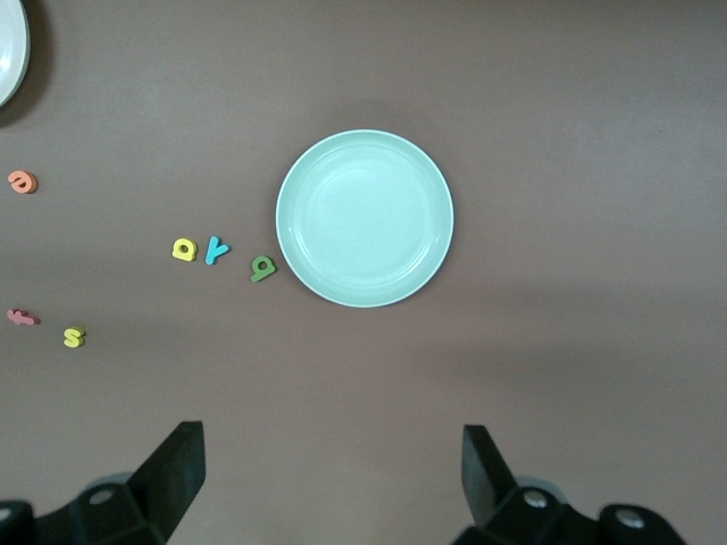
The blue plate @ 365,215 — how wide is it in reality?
Approximately 19.7 centimetres

